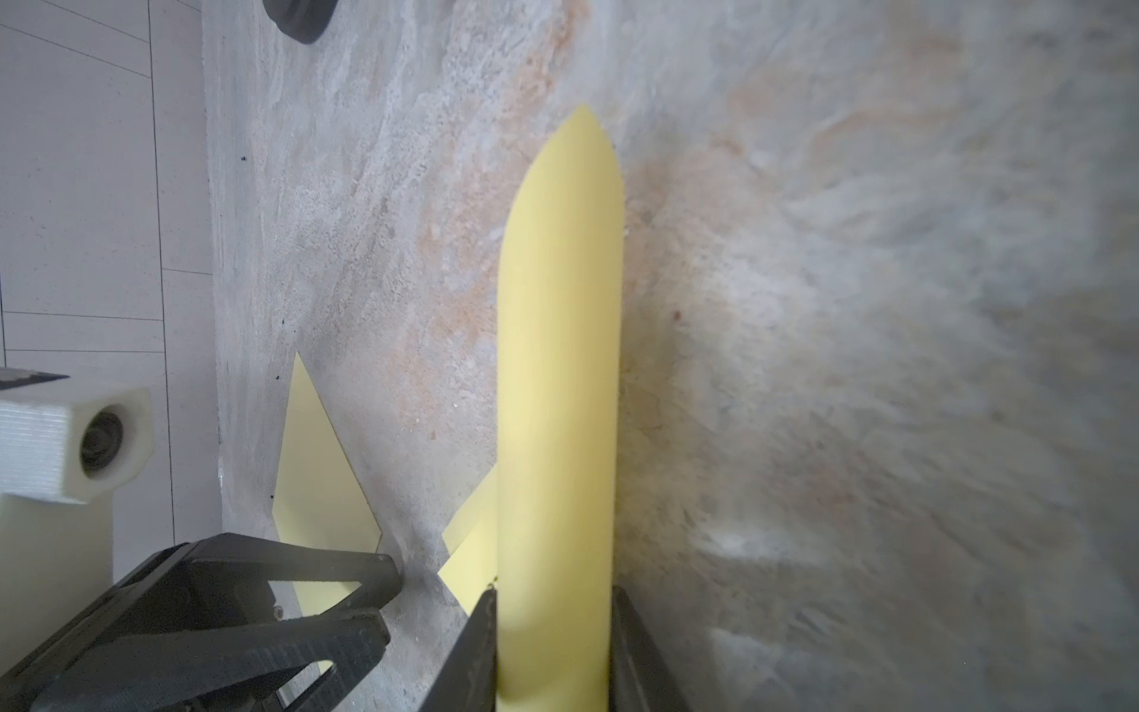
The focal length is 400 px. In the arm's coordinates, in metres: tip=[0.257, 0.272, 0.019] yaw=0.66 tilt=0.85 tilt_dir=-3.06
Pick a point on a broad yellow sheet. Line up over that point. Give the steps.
Broad yellow sheet: pixel (322, 512)
Spot straight below the gripper: (586, 584)
Gap right in the image ≈ -0.201 m
Gap up in the image ≈ -0.032 m, ignoring height (the point only appears above the landing spot because of the viewpoint)
Image right, in the arm's axes = (cos(yaw), sin(yaw)) = (cos(0.66), sin(0.66)) = (0.790, 0.613)
Image up, in the arm's axes = (-sin(yaw), cos(yaw)) = (-0.613, 0.790)
Move = gap right * image right + gap up * image up = -0.201 * (0.790, 0.613) + (-0.032) * (-0.613, 0.790) = (-0.139, -0.148) m
Target = tip + move = (0.257, 0.272) + (-0.139, -0.148) = (0.118, 0.124) m
Distance to move = sqrt((-0.139)^2 + (-0.148)^2) = 0.203 m
Lined up before moving (within 0.02 m)? 0.203 >= 0.02, so no
